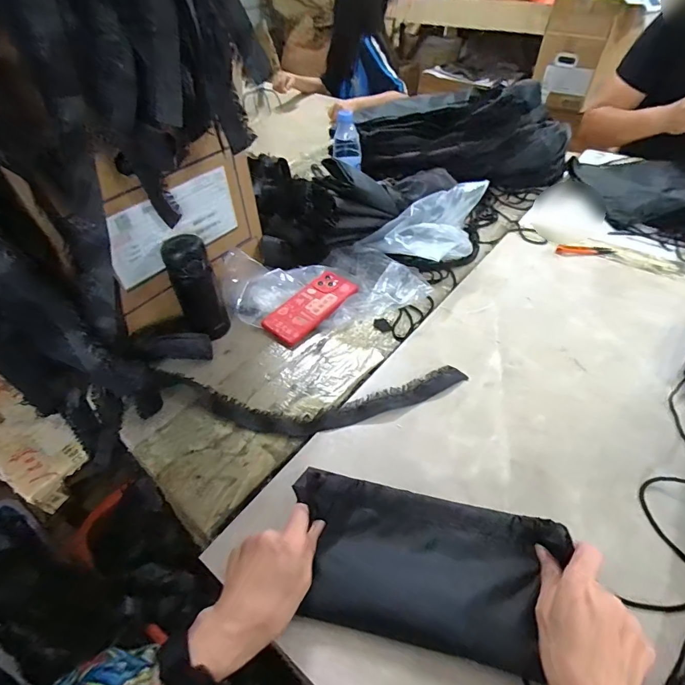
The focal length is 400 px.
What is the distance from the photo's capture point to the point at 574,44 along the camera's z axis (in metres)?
1.709

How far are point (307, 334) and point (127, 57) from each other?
0.388 m

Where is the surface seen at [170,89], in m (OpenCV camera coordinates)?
(-0.183, -0.268, 0.427)

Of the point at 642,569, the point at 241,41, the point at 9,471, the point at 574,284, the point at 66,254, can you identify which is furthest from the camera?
the point at 9,471

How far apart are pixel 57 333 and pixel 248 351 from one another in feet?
0.821

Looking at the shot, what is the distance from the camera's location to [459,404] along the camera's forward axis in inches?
20.31

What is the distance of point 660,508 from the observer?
421mm

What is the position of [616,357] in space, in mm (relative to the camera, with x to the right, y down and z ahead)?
(373, 22, 553)

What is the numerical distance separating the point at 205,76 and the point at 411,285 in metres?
0.382

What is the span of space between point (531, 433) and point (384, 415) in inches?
6.93

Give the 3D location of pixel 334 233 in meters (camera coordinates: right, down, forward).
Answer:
(-0.017, -0.201, 0.748)

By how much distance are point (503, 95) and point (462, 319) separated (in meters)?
0.555

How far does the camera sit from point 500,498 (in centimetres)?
43.0

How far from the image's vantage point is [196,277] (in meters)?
0.570

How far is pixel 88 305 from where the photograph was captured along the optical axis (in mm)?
456

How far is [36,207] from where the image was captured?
0.423 metres

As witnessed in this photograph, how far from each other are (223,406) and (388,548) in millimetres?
286

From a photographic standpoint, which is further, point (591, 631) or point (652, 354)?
point (652, 354)

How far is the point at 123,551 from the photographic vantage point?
2.372ft

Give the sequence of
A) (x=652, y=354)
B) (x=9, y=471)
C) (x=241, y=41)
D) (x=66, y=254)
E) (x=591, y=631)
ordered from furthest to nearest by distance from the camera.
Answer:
(x=9, y=471) → (x=652, y=354) → (x=241, y=41) → (x=66, y=254) → (x=591, y=631)

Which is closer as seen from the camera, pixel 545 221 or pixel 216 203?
pixel 216 203

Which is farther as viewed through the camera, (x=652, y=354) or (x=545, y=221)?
(x=545, y=221)

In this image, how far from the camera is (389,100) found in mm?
1184
